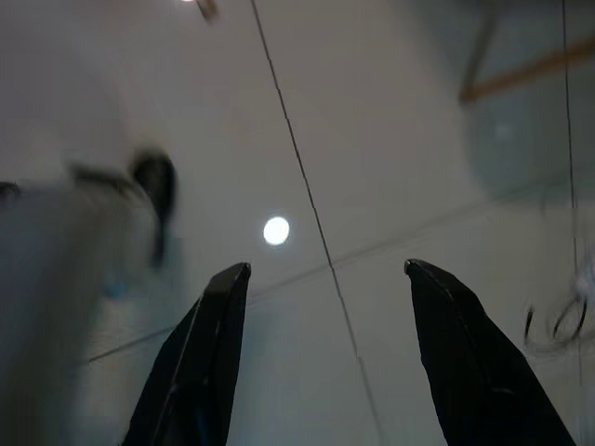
viewer distance to pixel (325, 248) ... 0.753 m
dist pixel (325, 248) to pixel (522, 197) ... 0.489 m
pixel (522, 197) camera distance ... 0.872 m
